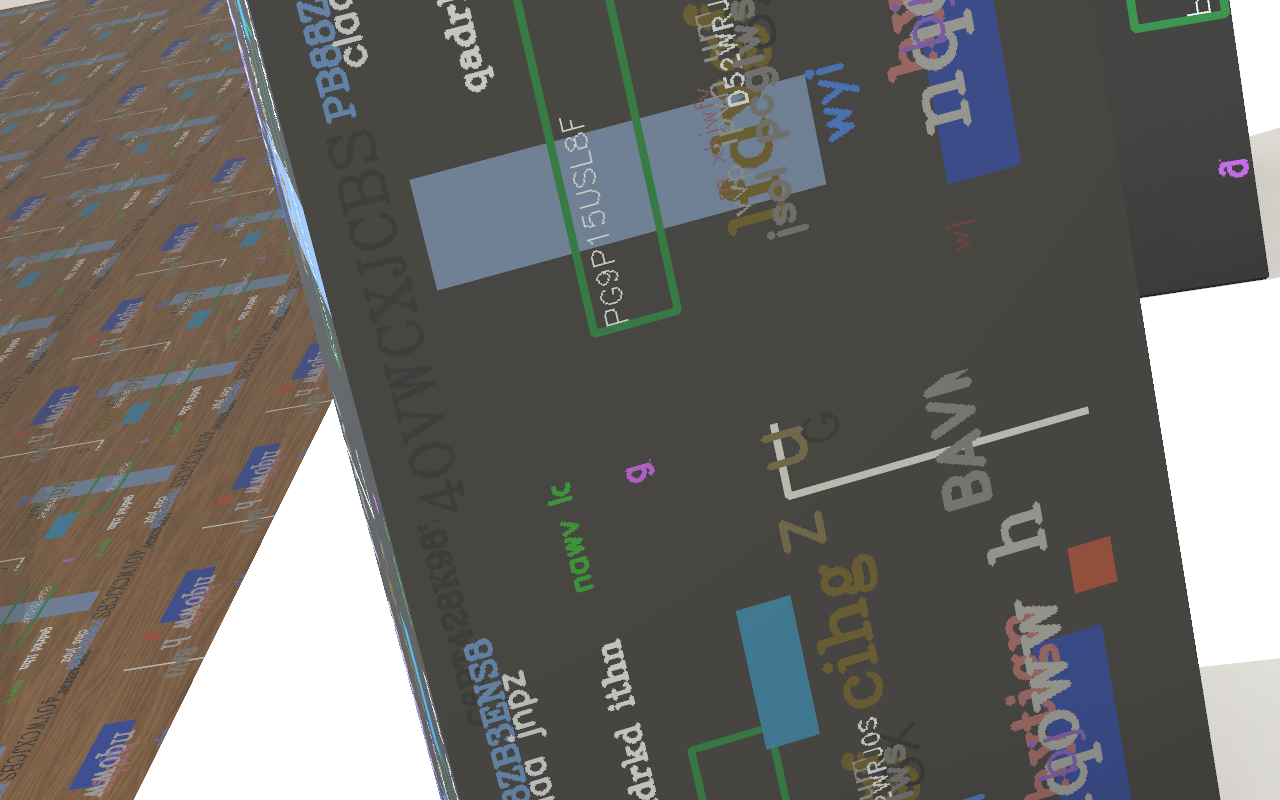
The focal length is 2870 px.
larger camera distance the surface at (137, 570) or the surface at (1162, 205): the surface at (137, 570)
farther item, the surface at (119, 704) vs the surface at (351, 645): the surface at (119, 704)
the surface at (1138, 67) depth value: 22.6 inches
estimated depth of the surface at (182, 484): 106.7 inches
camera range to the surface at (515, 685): 13.9 inches
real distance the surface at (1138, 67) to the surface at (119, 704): 70.7 inches
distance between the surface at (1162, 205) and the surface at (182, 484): 86.5 inches
